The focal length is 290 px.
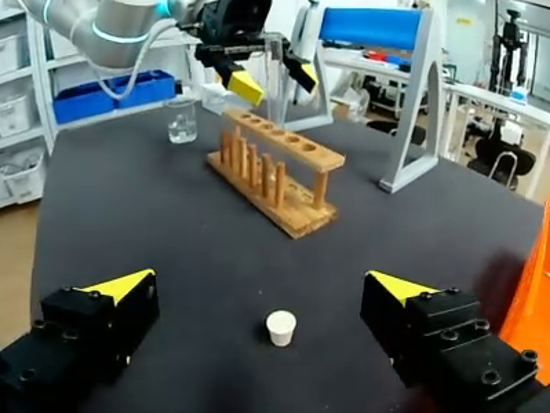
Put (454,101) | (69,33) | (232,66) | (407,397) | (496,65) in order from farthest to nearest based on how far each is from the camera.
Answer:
(496,65) > (454,101) > (69,33) > (232,66) > (407,397)

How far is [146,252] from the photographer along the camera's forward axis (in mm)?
300

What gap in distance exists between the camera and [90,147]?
0.546 meters

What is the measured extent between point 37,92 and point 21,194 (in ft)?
2.226

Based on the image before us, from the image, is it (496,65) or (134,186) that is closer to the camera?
(134,186)

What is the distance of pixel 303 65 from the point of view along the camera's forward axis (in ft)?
1.137

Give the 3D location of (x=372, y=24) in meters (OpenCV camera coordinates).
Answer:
(0.161, -0.285, 0.379)

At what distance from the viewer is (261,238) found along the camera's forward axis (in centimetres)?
32.9

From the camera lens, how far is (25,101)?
125.6 cm

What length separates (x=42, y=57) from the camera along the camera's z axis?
116.4cm

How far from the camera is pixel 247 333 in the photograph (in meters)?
0.226

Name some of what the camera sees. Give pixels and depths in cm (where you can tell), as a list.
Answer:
- stopper (283, 328): 20.2 cm
- glass beaker (181, 120)

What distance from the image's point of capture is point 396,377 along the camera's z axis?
0.182 metres

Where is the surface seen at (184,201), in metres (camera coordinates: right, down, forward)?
(-0.125, -0.005, 0.387)

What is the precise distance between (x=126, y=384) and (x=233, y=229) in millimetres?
214

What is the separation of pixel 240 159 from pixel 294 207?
0.346 feet

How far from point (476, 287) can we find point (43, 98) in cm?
209.8

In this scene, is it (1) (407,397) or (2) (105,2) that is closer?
(1) (407,397)
